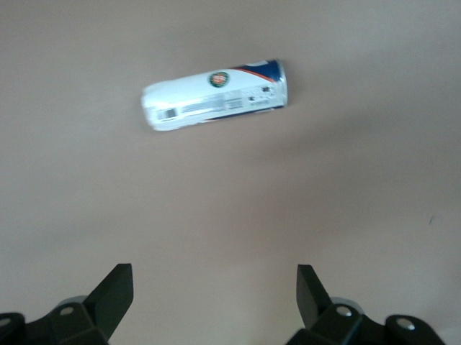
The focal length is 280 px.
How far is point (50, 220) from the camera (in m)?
0.529
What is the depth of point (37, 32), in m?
0.437
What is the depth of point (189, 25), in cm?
43.9
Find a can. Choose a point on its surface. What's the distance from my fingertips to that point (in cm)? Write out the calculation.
Where the fingertips would meet: at (215, 280), depth ~ 16.4 cm
Can: at (250, 88), depth ~ 39.8 cm
Forward = object depth - fingertip depth = 39.8 - 16.4 = 23.4 cm
Right of the fingertips ~ 3.5 cm
Down from the fingertips ~ -18.8 cm
Distance = sqrt(forward**2 + right**2 + down**2) = sqrt(23.4**2 + 3.5**2 + (-18.8)**2) = 30.2 cm
